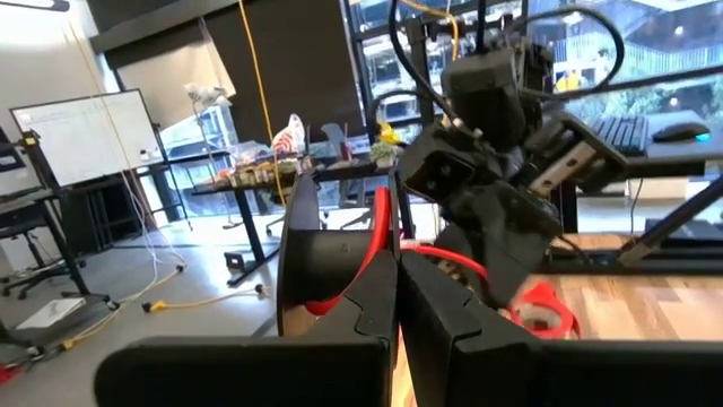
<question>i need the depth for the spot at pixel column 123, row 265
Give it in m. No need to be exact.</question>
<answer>3.97 metres</answer>
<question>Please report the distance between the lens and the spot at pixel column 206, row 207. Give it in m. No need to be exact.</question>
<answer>4.72 metres</answer>
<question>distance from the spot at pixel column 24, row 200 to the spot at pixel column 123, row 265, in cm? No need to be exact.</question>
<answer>153 centimetres</answer>
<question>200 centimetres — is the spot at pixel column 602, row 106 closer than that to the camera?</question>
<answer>no</answer>
